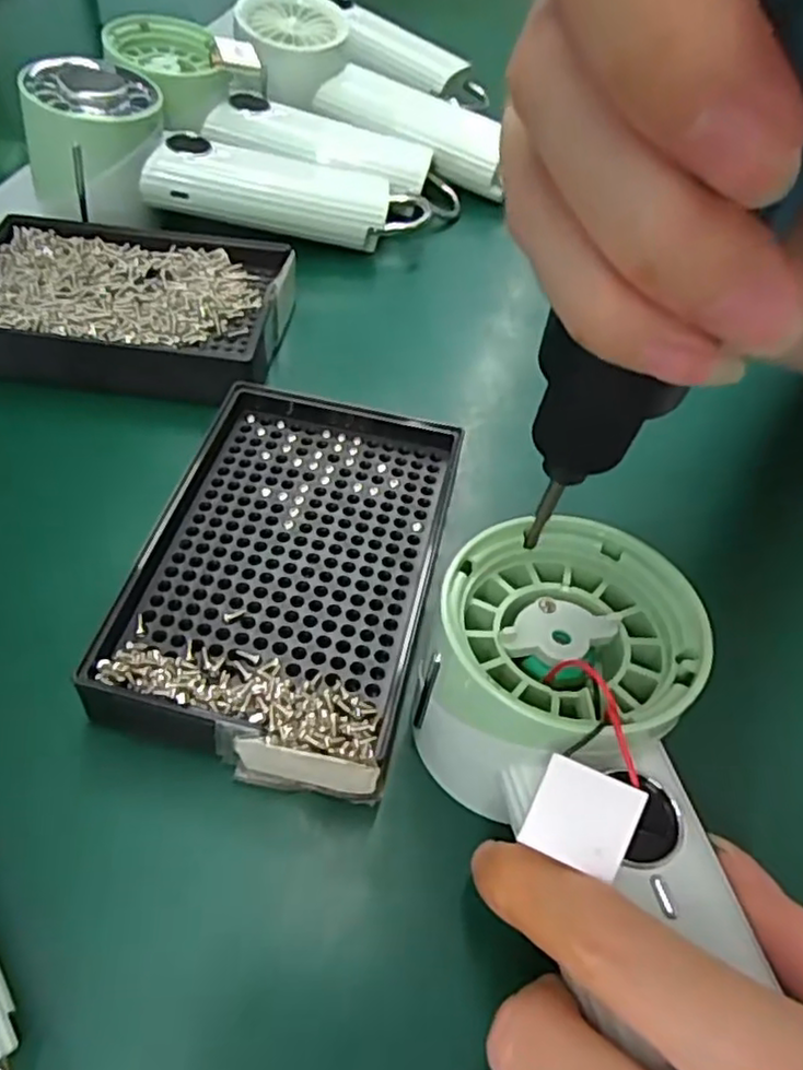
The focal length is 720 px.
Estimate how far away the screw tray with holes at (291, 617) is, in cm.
24.0
